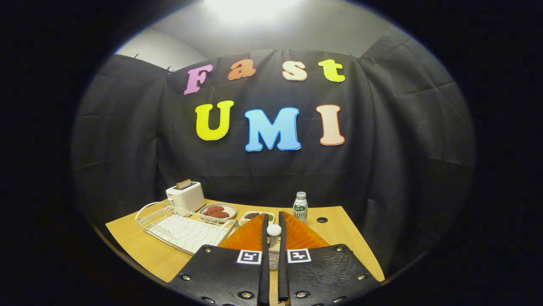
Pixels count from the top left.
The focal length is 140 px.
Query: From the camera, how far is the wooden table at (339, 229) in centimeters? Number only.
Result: 48
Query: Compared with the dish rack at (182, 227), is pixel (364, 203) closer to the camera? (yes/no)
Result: No.
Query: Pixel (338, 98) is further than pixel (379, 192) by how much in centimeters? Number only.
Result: 12
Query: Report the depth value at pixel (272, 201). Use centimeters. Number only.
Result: 85
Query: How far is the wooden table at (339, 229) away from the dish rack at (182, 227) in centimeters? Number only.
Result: 68
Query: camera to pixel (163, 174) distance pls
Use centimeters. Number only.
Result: 88
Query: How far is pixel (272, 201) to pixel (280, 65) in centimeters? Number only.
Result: 107
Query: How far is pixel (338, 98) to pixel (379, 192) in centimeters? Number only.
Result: 73
